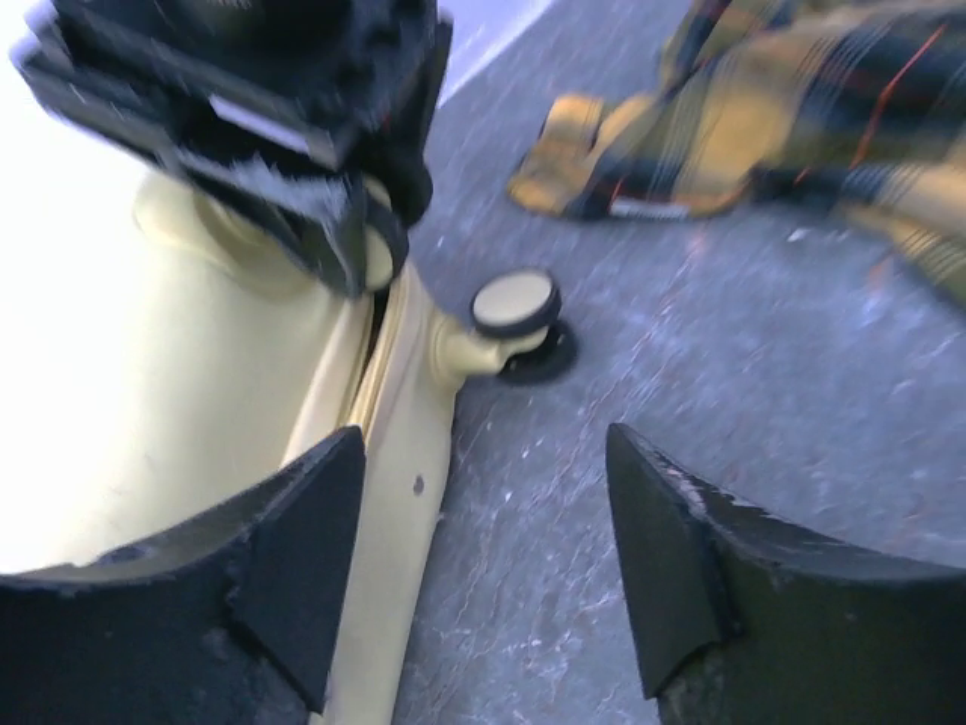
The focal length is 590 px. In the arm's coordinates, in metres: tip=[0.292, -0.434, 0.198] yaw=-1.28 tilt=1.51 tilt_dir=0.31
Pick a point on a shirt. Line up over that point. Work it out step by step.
Shirt: pixel (784, 106)
Spot straight below the gripper: (631, 600)
Error right in the picture ~ 0.135 m
Error up in the picture ~ 0.230 m
Picture right, in the arm's axes = (cos(yaw), sin(yaw)) = (cos(-1.28), sin(-1.28)) = (0.287, -0.958)
Picture up, in the arm's axes = (-sin(yaw), cos(yaw)) = (0.958, 0.287)
Move = error right * picture right + error up * picture up = 0.135 * (0.287, -0.958) + 0.230 * (0.958, 0.287) = (0.259, -0.063) m
New position = tip + move = (0.292, -0.434) + (0.259, -0.063) = (0.551, -0.497) m
Length of the move = sqrt(0.259**2 + (-0.063)**2) = 0.267 m
Lined up to begin with (within 0.02 m)? 0.267 >= 0.02, so no
